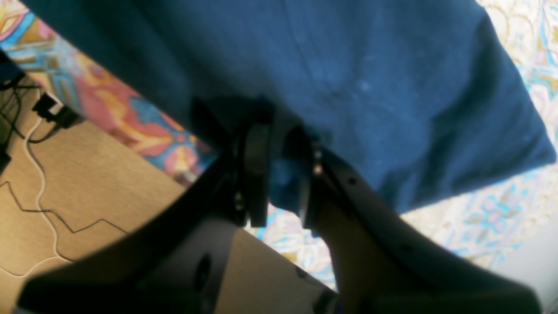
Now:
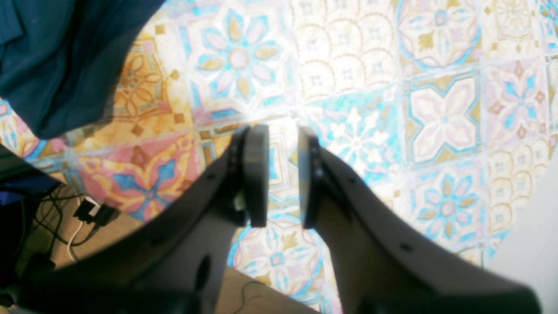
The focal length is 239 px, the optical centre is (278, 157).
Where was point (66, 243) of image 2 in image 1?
[23, 138]
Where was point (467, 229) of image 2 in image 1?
[496, 237]
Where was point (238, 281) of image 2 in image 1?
[263, 252]
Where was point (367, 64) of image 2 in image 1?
[509, 28]
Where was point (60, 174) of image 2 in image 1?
[43, 76]
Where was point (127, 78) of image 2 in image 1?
out of view
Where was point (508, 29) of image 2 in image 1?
out of view
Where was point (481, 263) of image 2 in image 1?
[489, 266]
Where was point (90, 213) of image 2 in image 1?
[50, 110]
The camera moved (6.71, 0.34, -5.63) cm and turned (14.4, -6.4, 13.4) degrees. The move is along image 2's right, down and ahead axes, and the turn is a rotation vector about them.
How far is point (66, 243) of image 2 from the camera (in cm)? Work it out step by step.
Same point in image 1: (23, 138)
Lens distortion: small
Without the rotation = (23, 138) rotated by (-14.4, 6.4, -13.4) degrees = (74, 250)
Disparity in x = 74 − 66 = 8 px, too small to triangulate
Depth ≈ 87.2 cm
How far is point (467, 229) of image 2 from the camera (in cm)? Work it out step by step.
Same point in image 1: (496, 237)
Lens distortion: small
Without the rotation = (496, 237) rotated by (-14.4, 6.4, -13.4) degrees = (603, 254)
Disparity in x = 603 − 467 = 136 px
Pixels from centre = 603 − 278 = 325 px
Depth = (focal length × move right − pixels from centre × move ahead) ÷ disparity = (239 × 6.71 − 325 × (-5.63)) ÷ 136 = (1603.69 − (-1829.75)) ÷ 136 = 3433.44 ÷ 136 = 25.2 cm
